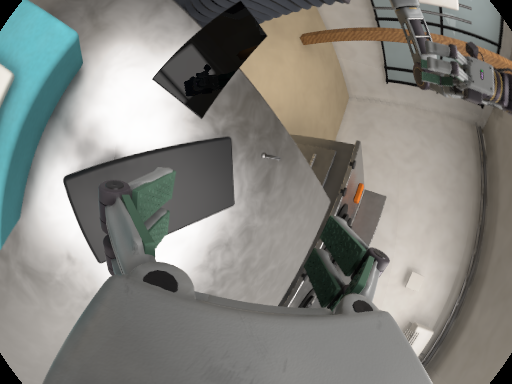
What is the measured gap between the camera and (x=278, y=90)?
1.58 meters

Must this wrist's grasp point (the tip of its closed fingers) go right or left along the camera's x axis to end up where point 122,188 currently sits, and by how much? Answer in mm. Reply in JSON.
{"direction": "left", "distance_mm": 51}

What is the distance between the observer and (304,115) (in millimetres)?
2027

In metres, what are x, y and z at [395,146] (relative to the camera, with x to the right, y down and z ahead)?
(2.283, -0.745, 2.306)

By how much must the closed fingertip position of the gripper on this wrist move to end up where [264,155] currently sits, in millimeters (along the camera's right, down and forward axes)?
(25, -105, 272)

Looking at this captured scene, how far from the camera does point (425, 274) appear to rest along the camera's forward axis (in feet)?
4.84

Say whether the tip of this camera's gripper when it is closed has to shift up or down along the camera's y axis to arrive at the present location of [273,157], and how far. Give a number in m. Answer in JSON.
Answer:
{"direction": "up", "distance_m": 0.098}

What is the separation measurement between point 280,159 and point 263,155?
4.6 cm

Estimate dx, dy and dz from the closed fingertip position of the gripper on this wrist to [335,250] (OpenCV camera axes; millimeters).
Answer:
(59, 14, -19)

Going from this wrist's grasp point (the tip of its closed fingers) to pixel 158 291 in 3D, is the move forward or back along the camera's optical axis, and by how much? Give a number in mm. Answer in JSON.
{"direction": "back", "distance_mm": 98}

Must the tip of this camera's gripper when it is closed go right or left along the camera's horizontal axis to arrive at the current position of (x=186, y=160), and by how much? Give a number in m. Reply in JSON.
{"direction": "left", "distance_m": 0.099}

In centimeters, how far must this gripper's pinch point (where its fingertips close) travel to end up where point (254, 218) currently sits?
32.5

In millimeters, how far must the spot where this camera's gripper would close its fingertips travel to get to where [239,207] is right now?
273

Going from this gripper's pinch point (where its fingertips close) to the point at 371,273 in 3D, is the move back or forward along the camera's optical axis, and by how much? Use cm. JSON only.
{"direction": "back", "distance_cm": 6.4}

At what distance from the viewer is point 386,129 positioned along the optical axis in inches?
97.45

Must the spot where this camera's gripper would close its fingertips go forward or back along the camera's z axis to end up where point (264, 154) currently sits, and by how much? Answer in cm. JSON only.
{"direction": "forward", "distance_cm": 27.3}

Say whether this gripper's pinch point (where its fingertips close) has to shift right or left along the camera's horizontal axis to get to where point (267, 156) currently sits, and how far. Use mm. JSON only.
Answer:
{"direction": "right", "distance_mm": 32}

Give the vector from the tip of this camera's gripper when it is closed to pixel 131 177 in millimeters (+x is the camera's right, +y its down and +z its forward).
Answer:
(-160, -44, 77)
